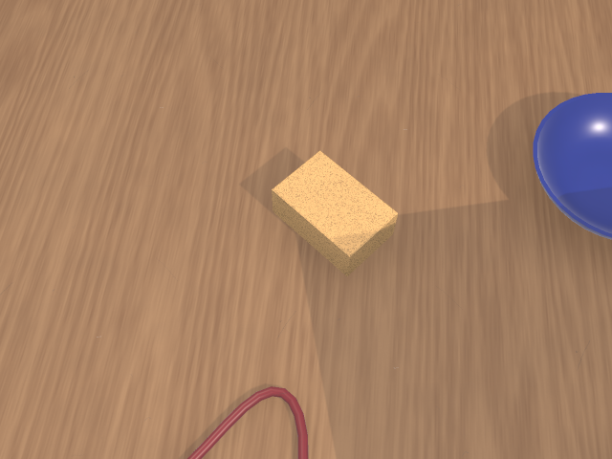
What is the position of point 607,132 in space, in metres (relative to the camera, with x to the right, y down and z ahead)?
(0.228, -0.073, 0.512)

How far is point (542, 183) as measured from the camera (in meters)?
0.462

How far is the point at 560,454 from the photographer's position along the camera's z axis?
15.86 inches

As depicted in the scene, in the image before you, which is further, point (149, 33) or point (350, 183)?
point (149, 33)

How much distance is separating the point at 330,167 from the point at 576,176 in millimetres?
184

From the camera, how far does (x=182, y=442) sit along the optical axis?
404 millimetres

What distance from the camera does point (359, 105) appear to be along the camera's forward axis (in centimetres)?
53.5

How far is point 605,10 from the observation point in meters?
0.591

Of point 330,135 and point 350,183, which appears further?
point 330,135

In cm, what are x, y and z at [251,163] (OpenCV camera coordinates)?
(-4.1, -5.0, 50.6)

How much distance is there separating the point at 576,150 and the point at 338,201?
0.194 m

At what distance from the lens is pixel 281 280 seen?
0.458m

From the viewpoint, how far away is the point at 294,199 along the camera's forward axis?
1.492ft

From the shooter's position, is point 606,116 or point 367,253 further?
point 606,116

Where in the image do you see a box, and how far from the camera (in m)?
(334, 212), 0.450 m

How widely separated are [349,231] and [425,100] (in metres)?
0.156

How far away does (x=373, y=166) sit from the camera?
0.506 metres

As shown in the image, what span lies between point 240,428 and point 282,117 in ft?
0.791
